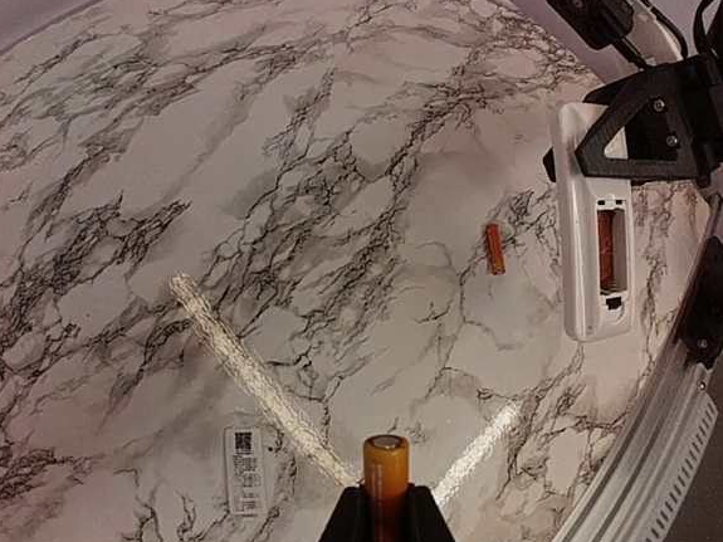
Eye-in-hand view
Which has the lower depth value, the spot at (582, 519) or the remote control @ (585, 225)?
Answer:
The remote control @ (585, 225)
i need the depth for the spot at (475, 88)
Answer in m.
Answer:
Approximately 0.423 m
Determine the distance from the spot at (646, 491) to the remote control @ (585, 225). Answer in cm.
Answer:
Approximately 28.5 cm
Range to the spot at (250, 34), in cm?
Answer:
Approximately 38.3 cm
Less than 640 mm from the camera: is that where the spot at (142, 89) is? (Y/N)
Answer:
Y
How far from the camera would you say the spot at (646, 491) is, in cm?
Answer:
Approximately 29.3 cm
